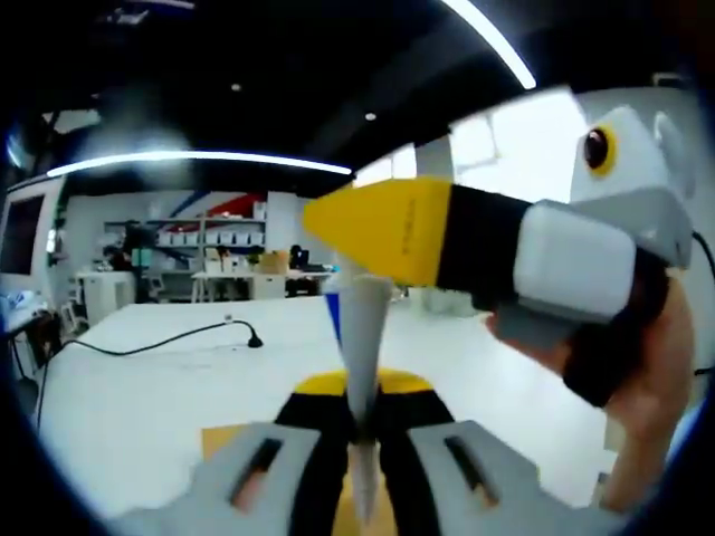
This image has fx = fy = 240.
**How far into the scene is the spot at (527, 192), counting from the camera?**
Estimated at 1.8 metres.

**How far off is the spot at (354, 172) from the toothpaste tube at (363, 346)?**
About 4.7 metres, straight-line.

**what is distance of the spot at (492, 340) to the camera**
Depth: 0.5 metres.

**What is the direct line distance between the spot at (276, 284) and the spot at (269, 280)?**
Straight line: 0.1 metres.

